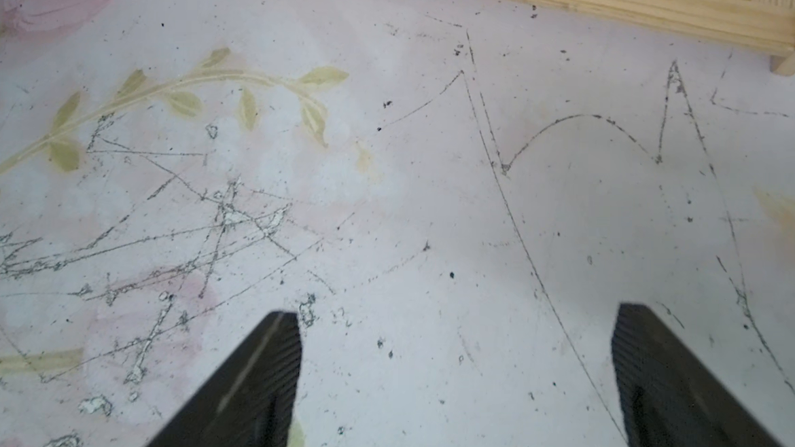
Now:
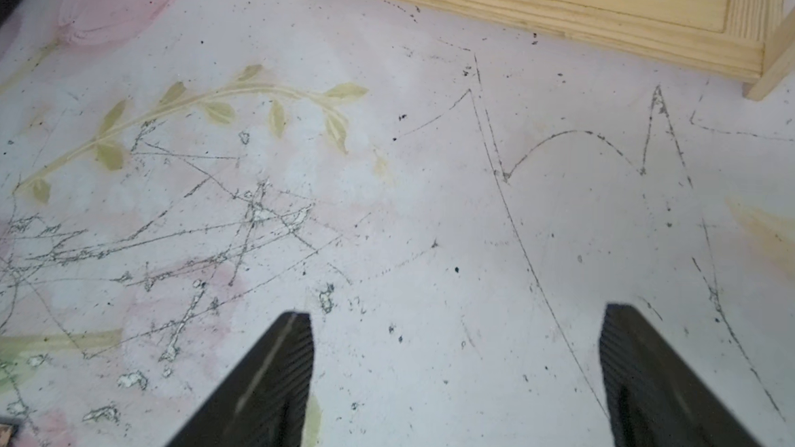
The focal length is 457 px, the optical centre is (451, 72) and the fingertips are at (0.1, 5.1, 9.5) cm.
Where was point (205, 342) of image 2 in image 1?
[174, 361]
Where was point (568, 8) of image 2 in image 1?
out of view
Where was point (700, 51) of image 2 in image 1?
[724, 21]
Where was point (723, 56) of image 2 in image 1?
[751, 26]
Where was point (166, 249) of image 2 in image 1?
[128, 258]
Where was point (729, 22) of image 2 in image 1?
out of view
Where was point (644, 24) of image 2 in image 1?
out of view
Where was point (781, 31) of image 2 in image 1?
out of view
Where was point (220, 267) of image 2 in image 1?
[189, 278]
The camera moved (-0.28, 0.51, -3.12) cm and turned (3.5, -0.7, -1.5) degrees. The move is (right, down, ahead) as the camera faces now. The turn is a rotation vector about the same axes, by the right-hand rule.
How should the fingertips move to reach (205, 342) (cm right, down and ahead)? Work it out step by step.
Match in image 1: (174, 361)
Lens distortion: small
With the camera's turn undone = (174, 361) rotated by (-3.5, 0.7, 1.5) degrees = (162, 392)
Shift in y = 392 - 342 = 50 px
Pixels from centre = 392 - 72 = 320 px
Depth = (focal length * move down - pixels from centre * move ahead) / shift = (457 * 0.51 - 320 * (-3.12)) / 50 = (233.07 - (-998.4)) / 50 = 1231.47 / 50 = 24.6 cm
Right of the camera ≈ -13.2 cm
Down from the camera ≈ 13.6 cm
From the fingertips = (right, down, depth) - fingertips = (-13.2, 13.6, 24.6) - (0.1, 5.1, 9.5) = (-13.3, 8.5, 15.1) cm
If I closed now, would that point be between the fingertips? no
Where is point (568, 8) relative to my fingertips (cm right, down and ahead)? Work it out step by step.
Match in image 1: out of view, so can't triangulate
Estimated depth ≈ 26.5 cm
Right of the camera ≈ 6.8 cm
Down from the camera ≈ -3.5 cm
From the fingertips = (right, down, depth) - fingertips = (6.8, -3.5, 26.5) - (0.1, 5.1, 9.5) = (6.7, -8.6, 17.0) cm
If I closed now, would that point be between the fingertips? no
